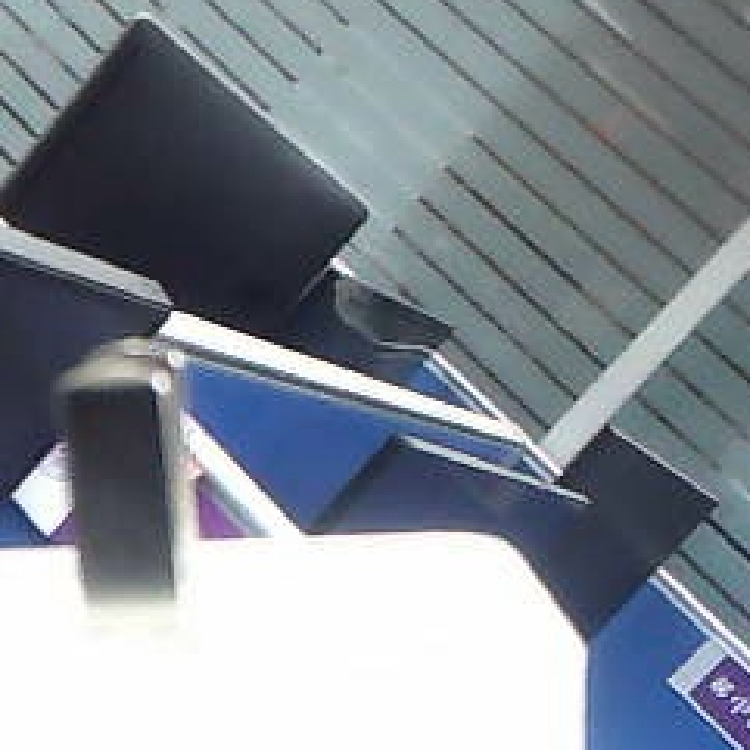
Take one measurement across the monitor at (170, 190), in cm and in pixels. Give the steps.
True size ≈ 27.8 cm
Endpoints: (66, 110), (302, 293)
Size in pixels = √((302 − 66)² + (293 − 110)²) = 299 px
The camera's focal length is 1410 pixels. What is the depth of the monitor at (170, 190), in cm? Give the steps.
Distance from the camera = focal length × true size ÷ size in pixels = 1410 × 27.8 ÷ 299 = 131.1 cm
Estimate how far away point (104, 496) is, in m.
0.09
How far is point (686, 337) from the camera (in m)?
1.74
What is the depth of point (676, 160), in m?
1.77
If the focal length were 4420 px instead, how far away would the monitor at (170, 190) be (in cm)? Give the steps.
Distance from the camera = focal length × true size ÷ size in pixels = 4420 × 27.8 ÷ 299 = 411.0 cm
